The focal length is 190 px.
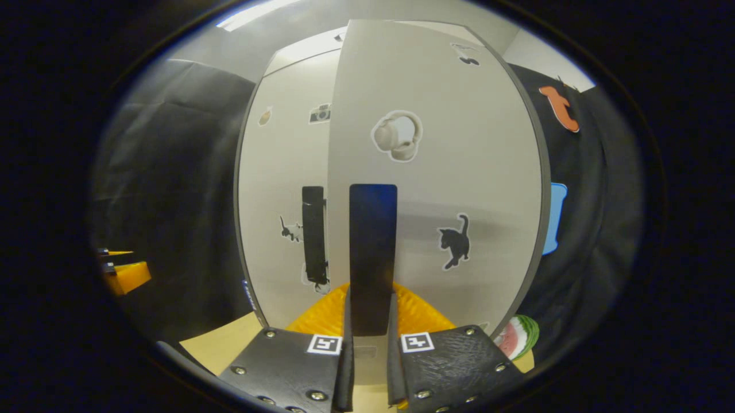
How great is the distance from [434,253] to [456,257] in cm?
2.1

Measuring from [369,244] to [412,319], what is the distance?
5.7 cm

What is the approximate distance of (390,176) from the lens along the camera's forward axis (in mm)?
131

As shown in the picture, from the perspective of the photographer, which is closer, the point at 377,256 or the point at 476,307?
the point at 377,256

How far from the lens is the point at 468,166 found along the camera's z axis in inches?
4.96

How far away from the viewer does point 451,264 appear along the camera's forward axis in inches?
5.40

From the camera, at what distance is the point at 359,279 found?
0.11 meters

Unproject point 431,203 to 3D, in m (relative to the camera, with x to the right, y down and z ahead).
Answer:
(0.047, -0.006, 0.132)

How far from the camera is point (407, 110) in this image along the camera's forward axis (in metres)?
0.12

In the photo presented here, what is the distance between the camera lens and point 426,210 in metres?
0.13

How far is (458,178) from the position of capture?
128 mm

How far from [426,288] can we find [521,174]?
0.478ft

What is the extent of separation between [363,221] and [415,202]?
1.86 inches

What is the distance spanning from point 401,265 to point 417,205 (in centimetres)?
5.5

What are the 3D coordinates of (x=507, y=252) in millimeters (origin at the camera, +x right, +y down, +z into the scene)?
(129, 43, 133)

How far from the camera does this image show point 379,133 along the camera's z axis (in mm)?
127

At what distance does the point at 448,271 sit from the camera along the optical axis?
138 mm

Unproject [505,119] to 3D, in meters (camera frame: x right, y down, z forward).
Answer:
(0.128, -0.098, 0.117)

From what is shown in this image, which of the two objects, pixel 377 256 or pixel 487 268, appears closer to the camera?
pixel 377 256

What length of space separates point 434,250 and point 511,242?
80mm
